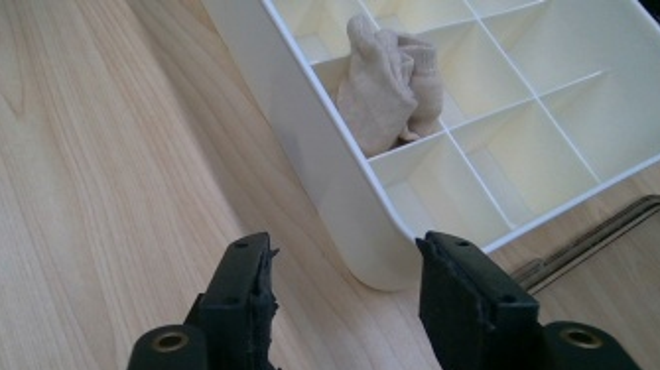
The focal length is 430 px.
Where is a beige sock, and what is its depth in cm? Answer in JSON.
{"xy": [377, 101], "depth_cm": 19.4}
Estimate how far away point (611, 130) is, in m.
0.255
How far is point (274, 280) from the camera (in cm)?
21.4
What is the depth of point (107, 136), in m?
0.224
